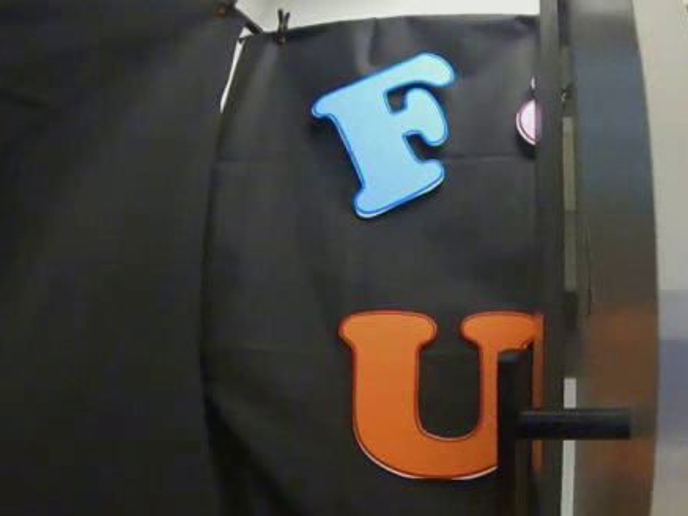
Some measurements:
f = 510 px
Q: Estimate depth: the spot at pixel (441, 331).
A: 75.1 cm
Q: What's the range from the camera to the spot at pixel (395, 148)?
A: 84.0 cm
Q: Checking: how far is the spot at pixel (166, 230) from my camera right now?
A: 81.4 cm
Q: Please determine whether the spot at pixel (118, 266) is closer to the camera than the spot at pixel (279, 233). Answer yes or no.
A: Yes
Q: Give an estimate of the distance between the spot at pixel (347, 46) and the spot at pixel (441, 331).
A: 65.3 cm
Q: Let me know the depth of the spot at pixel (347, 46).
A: 93.3 cm
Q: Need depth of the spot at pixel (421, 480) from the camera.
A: 71.9 cm
